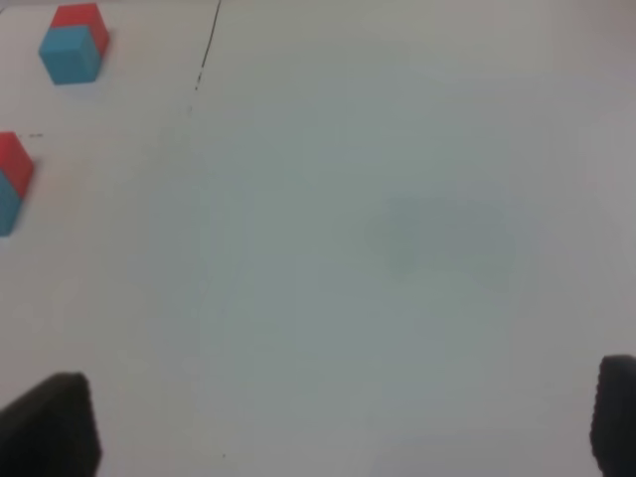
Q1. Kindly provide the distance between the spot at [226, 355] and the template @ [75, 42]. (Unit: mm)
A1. 379 mm

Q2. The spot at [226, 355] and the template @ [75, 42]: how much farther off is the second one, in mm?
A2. 184 mm

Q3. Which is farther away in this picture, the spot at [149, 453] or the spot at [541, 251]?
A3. the spot at [541, 251]

